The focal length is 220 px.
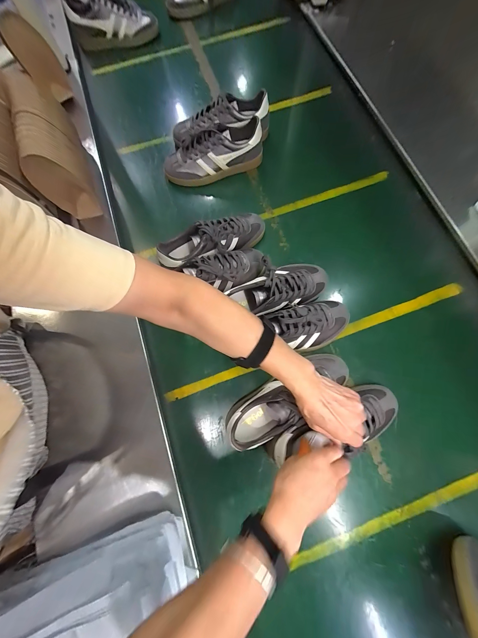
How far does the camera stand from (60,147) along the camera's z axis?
0.45 meters

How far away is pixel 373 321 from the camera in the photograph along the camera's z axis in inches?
20.10

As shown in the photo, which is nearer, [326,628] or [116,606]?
[116,606]

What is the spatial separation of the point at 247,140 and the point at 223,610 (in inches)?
31.61

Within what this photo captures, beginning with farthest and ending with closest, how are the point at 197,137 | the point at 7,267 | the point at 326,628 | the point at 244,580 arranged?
1. the point at 197,137
2. the point at 326,628
3. the point at 244,580
4. the point at 7,267

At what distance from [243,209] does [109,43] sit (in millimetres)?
763

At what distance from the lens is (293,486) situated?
280 millimetres

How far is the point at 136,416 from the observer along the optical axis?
622mm

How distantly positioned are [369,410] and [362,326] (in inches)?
7.16

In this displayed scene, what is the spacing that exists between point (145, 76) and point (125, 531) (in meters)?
1.20

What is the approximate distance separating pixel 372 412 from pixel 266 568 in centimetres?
30.8

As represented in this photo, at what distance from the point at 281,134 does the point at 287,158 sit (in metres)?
0.07

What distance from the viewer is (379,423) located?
0.42m

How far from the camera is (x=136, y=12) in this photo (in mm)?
750

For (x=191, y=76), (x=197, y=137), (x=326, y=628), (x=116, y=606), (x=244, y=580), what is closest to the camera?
(x=244, y=580)

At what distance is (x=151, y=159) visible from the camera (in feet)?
2.22

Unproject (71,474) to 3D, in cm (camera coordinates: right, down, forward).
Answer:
(-32.0, 29.7, 43.0)

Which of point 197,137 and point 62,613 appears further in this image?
point 197,137

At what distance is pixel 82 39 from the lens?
769 mm

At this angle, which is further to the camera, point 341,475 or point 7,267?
point 341,475

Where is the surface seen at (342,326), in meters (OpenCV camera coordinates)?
(0.219, 0.016, 0.475)

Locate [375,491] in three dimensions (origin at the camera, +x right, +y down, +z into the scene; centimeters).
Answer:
(26.6, 33.6, 43.8)

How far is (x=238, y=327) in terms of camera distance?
0.911 ft
